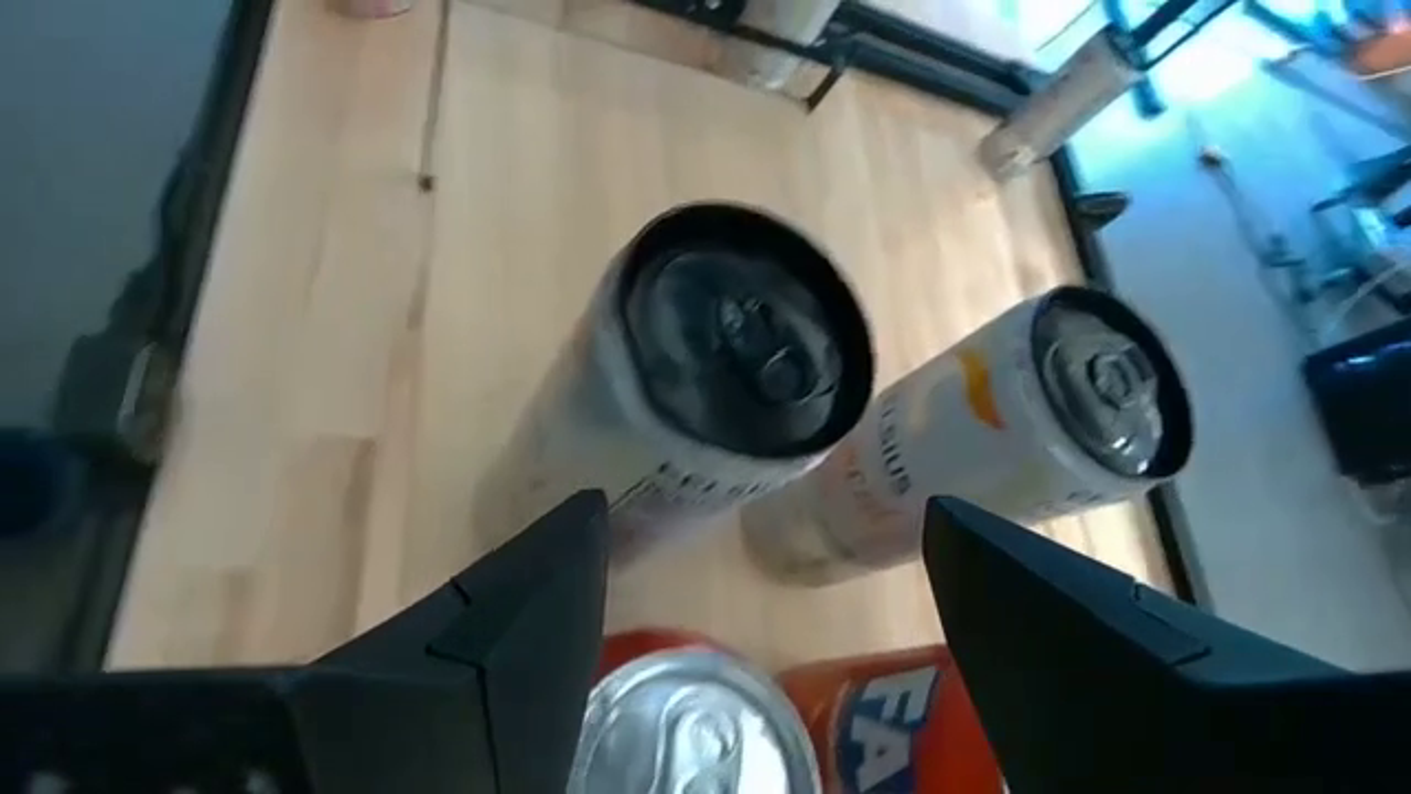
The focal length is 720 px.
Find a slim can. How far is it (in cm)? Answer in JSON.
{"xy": [1037, 422], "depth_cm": 16.9}
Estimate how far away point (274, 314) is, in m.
0.39
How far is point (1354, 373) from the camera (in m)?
2.58
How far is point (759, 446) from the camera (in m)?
0.13
